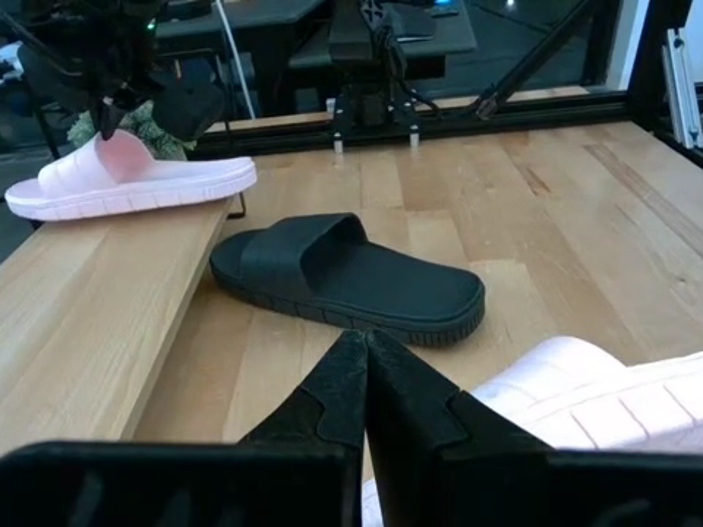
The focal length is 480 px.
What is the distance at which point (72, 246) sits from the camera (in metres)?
0.435

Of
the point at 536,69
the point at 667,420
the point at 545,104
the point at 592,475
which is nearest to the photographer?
the point at 592,475

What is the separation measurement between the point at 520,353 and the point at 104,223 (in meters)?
0.404

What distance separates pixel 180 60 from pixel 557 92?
0.711m

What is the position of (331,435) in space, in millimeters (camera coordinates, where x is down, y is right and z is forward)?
(22, -3, 59)

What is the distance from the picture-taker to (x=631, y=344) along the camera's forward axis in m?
0.344

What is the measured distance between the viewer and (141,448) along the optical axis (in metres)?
0.034

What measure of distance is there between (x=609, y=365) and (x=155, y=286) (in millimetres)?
316

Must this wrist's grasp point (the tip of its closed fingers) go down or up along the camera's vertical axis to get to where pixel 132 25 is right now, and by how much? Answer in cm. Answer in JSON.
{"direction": "up", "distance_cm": 20.5}

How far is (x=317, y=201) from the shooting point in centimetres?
56.2

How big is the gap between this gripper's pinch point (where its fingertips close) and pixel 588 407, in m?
0.128

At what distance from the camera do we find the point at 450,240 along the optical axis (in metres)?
0.469

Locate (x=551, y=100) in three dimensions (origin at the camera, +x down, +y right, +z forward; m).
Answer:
(-0.243, 0.296, 0.725)

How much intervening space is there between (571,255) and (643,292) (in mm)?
65

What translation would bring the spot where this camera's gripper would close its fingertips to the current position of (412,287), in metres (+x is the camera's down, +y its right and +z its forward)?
(-0.002, 0.043, 0.260)

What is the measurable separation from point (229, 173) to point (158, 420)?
251mm

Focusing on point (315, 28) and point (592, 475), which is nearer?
point (592, 475)

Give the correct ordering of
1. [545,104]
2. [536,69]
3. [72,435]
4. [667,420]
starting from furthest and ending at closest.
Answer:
[545,104]
[536,69]
[72,435]
[667,420]

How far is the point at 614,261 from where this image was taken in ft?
1.390

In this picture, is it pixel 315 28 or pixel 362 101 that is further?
pixel 315 28

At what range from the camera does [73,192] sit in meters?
0.441

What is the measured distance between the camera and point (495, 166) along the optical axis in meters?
0.599

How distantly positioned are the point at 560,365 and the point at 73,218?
478mm

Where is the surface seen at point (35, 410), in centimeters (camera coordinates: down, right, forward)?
(9.0, -19.3, 27.4)

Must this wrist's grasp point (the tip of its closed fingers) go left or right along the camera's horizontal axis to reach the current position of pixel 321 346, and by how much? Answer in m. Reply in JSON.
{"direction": "left", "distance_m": 0.026}

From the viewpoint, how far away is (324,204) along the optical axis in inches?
21.79

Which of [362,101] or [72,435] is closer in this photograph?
[72,435]
